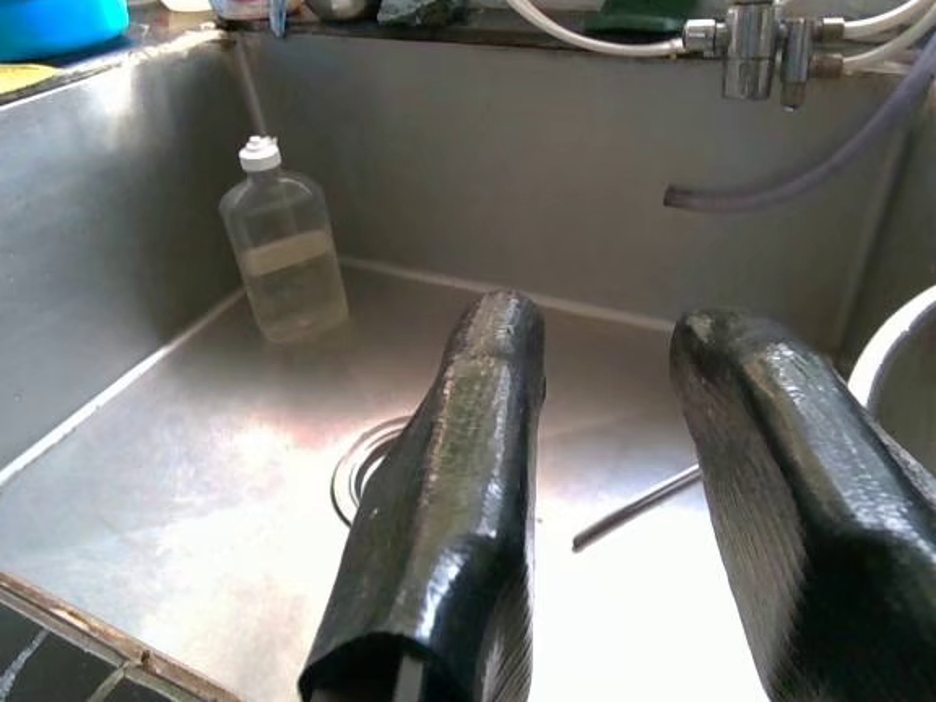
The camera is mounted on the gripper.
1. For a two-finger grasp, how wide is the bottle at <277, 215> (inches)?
approximately 2.9 in
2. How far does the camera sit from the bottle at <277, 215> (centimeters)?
approximately 49.1 cm
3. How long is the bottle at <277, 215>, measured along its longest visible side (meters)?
approximately 0.165 m
